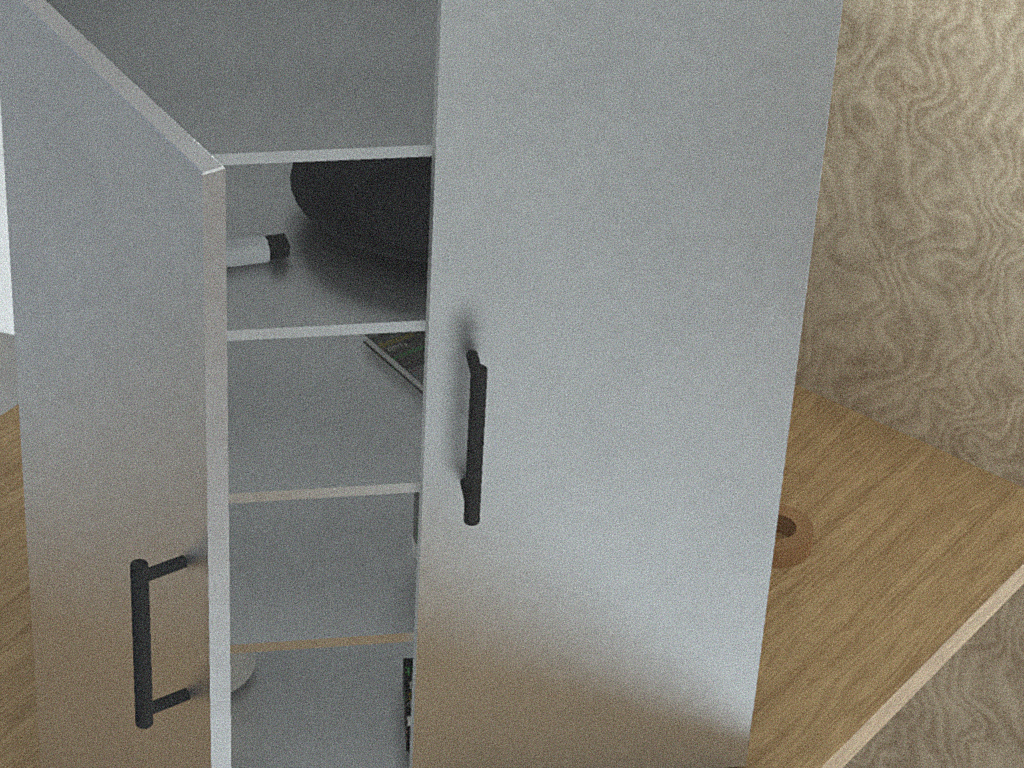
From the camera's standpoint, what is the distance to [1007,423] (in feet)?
8.26

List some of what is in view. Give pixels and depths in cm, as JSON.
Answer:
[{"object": "plug", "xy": [256, 249], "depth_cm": 201.4}]

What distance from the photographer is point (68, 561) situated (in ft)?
6.46

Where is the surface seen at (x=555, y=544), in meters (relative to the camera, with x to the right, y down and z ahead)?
(0.030, 0.111, 2.090)

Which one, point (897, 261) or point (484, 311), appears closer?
point (484, 311)

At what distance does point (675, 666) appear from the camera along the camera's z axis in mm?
2176

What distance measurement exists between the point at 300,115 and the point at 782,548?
68.7cm

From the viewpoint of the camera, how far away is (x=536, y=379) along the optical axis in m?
2.00

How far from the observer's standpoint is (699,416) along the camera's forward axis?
2.04m

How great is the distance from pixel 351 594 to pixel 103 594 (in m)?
0.28

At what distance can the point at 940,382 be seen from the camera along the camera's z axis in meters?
2.54

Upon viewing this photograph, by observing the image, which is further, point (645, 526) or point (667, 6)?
point (645, 526)

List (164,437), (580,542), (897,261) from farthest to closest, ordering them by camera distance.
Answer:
(897,261), (580,542), (164,437)

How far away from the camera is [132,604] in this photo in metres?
1.79

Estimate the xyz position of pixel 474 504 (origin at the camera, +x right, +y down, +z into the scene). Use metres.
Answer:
(-0.025, 0.080, 2.012)

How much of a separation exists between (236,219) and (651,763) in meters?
0.51

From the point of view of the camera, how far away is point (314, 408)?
212.1 cm

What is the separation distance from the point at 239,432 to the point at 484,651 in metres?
0.23
